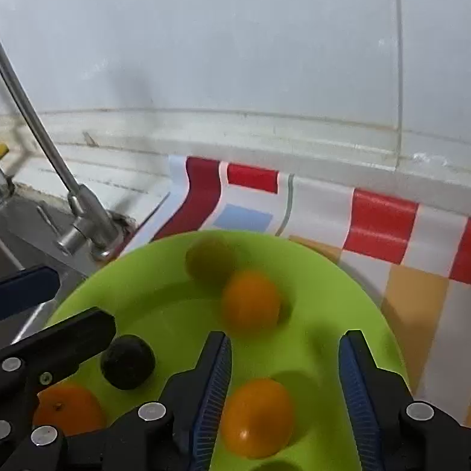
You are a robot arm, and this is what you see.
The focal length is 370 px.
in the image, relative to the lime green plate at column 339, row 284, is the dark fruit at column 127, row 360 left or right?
left
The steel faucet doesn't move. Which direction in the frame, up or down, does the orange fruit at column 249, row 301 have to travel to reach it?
up
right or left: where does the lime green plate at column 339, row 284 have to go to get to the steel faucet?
left
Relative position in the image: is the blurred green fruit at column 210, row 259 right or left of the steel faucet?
right
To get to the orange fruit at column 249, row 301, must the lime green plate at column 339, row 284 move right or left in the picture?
left
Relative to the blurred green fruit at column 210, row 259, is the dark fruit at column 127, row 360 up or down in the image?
down
